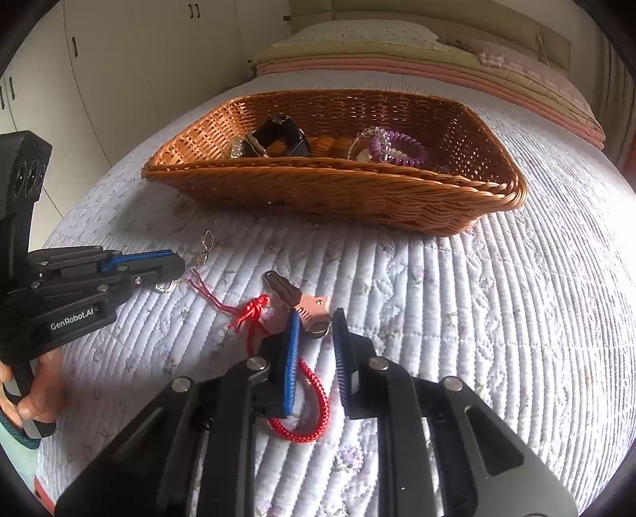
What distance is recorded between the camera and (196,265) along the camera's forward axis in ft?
0.545

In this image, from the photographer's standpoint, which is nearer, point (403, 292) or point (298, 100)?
point (403, 292)

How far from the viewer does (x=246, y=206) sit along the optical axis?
193mm

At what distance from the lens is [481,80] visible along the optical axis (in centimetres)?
59.6

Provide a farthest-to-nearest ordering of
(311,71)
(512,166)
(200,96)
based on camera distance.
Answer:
(200,96) > (311,71) > (512,166)

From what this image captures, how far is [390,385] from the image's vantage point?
66mm

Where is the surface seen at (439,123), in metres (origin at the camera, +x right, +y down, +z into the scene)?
(0.134, -0.148, 0.214)

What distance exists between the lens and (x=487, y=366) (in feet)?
0.336

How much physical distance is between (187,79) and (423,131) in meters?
1.581

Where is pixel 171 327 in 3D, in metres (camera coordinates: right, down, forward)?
(-0.095, 0.045, 0.136)

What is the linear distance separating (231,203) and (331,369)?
14.9 cm

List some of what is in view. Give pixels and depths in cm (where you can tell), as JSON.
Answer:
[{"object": "purple coil bracelet", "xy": [398, 149]}, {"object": "red cord", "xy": [306, 402]}, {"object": "quilted white bedspread", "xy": [477, 318], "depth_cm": 12.2}]

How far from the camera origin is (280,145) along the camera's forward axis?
0.193 metres

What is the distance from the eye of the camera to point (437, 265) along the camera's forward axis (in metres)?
0.149

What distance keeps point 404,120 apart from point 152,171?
9.86 inches

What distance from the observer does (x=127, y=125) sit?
0.830m

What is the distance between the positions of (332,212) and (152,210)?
0.201 metres

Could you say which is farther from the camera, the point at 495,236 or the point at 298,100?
the point at 298,100
